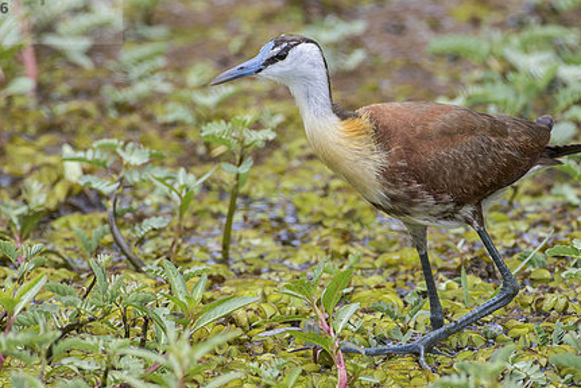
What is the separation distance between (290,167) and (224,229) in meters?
2.35

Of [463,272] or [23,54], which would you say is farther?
[23,54]

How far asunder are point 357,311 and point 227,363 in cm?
139

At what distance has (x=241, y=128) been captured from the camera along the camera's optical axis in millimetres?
9972

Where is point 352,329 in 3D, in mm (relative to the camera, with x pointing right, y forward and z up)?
(302, 8786, -659)

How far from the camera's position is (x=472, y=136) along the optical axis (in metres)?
9.11

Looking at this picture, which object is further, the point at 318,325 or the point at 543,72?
the point at 543,72

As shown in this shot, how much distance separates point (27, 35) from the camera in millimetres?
13983

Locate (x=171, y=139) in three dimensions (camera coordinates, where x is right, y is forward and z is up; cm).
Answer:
(-91, 1384, 42)

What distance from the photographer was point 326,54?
15738 millimetres

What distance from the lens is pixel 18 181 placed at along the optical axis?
12.6 metres

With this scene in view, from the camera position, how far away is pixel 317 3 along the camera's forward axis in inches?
693

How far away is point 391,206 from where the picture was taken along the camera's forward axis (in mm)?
8742

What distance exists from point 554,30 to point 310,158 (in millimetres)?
2324

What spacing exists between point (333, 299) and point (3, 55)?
18.1 feet

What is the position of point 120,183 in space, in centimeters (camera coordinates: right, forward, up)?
(-95, 1012, 6)

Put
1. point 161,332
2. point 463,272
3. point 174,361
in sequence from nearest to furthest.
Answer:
point 174,361
point 161,332
point 463,272

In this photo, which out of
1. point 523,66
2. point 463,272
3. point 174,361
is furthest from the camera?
point 523,66

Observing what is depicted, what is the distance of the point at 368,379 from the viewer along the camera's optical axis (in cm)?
772

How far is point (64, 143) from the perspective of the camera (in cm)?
1353

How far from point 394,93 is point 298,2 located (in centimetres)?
289

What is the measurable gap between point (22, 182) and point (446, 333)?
15.3 feet

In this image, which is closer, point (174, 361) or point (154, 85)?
point (174, 361)
